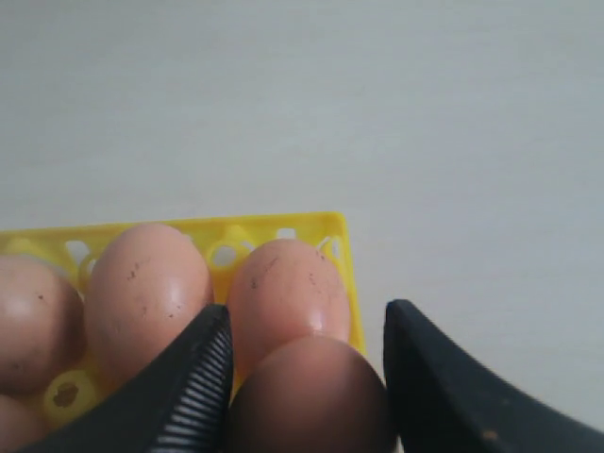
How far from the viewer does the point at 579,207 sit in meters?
0.244

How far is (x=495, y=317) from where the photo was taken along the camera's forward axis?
21.1cm

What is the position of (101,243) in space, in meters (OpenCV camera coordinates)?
(-0.085, 0.015, 0.200)

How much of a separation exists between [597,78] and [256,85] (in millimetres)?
219

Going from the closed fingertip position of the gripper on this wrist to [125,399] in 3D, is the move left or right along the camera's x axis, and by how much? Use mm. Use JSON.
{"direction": "left", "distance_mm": 29}

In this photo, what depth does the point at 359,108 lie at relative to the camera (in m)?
0.291

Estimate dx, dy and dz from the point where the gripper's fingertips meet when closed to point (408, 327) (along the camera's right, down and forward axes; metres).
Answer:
(0.021, -0.009, -0.023)

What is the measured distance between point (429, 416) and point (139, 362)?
0.311 feet

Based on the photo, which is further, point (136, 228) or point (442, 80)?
point (442, 80)

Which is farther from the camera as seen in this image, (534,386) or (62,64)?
(62,64)

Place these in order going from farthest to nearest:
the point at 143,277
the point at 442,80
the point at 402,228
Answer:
the point at 442,80
the point at 402,228
the point at 143,277

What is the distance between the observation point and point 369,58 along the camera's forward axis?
0.318 metres

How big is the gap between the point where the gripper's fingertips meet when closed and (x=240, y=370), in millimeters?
36

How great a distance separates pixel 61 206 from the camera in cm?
25.4

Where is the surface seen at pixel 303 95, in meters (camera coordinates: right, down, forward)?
(0.002, -0.072, 0.299)

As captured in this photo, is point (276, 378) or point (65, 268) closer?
point (276, 378)

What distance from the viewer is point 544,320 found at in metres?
0.210

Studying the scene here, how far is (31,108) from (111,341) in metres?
0.221

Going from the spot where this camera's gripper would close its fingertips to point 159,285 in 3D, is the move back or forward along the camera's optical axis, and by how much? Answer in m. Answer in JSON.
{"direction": "forward", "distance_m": 0.026}

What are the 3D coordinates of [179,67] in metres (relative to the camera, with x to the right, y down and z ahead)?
(-0.082, -0.096, 0.319)

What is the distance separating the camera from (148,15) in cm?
35.5

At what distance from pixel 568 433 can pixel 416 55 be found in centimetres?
29.4

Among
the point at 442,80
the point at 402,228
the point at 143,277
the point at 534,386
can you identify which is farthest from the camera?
the point at 442,80

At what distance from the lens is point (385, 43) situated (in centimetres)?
32.6

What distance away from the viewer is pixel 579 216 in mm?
241

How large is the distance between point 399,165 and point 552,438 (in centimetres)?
21.1

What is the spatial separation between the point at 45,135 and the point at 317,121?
166 millimetres
